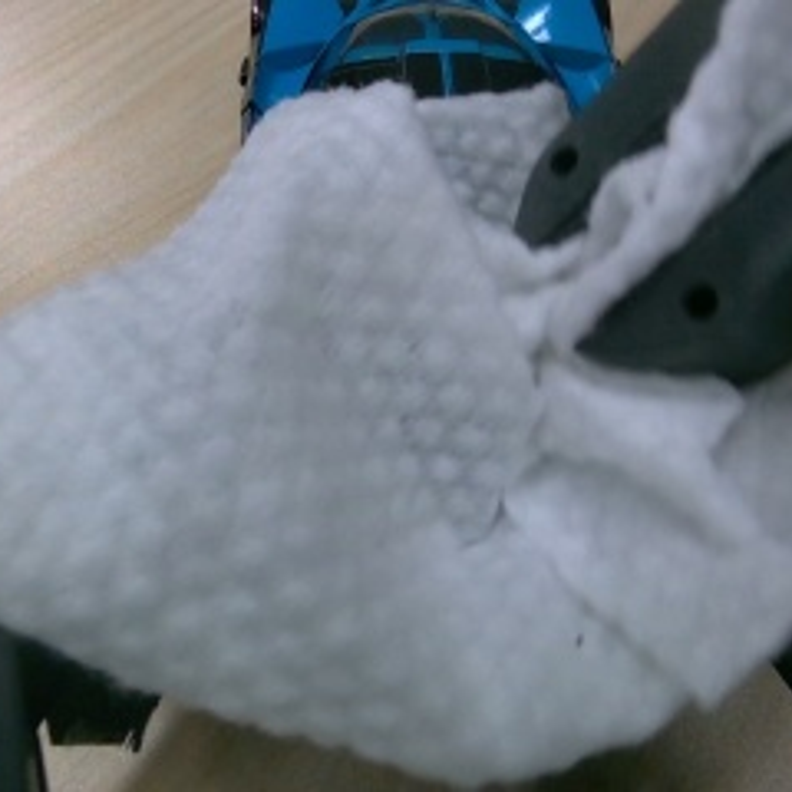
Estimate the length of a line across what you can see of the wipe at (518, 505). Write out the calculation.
Real span ~ 6.4 cm
Endpoints: (267, 117), (660, 724)
Span in pixels = sqrt((660 - 267)**2 + (724 - 117)**2) = 723 px
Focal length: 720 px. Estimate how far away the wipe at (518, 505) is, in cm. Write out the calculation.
Distance = focal length * real span / span in pixels = 720 * 6.4 / 723 = 6.4 cm
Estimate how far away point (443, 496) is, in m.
0.066
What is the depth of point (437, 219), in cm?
6.6
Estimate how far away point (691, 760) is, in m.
0.092
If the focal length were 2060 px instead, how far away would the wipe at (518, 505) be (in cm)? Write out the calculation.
Distance = focal length * real span / span in pixels = 2060 * 6.4 / 723 = 18.2 cm
